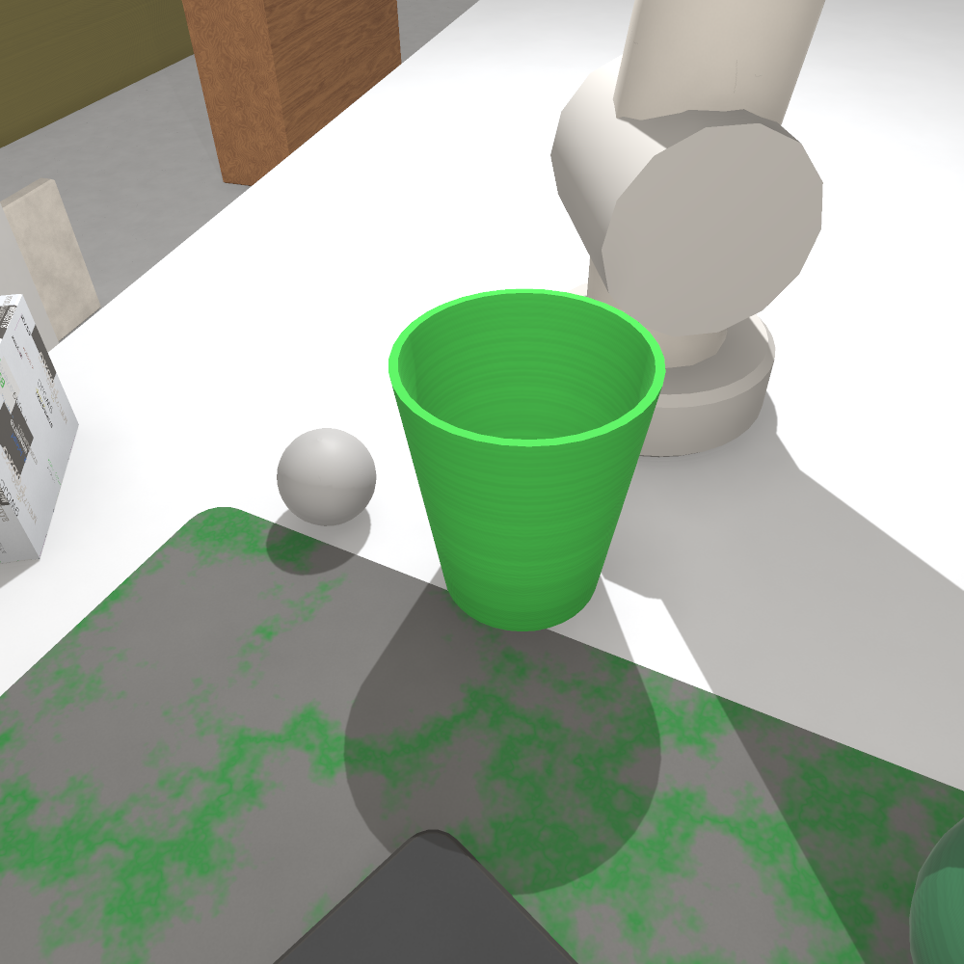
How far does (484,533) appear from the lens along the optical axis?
264mm

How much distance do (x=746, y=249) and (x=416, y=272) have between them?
0.24m

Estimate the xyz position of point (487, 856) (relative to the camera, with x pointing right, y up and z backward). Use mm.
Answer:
(2, -110, -246)

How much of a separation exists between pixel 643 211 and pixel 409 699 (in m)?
0.19

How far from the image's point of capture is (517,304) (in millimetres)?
293

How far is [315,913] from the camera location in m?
0.23

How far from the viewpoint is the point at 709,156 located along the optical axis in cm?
29.1

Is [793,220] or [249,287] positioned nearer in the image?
[793,220]

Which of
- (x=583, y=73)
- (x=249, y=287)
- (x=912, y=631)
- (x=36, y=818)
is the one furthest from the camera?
(x=583, y=73)

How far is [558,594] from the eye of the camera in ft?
0.95

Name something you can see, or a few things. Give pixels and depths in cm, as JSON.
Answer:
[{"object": "cup", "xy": [515, 494], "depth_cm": 24.6}]

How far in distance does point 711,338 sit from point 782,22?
0.13m

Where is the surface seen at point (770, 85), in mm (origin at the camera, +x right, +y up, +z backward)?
(101, 139, -293)

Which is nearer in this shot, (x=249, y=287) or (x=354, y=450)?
(x=354, y=450)

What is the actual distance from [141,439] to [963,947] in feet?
1.18

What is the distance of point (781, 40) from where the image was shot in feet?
0.93

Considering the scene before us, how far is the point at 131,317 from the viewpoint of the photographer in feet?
1.55

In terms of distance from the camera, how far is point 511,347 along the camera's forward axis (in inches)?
11.91
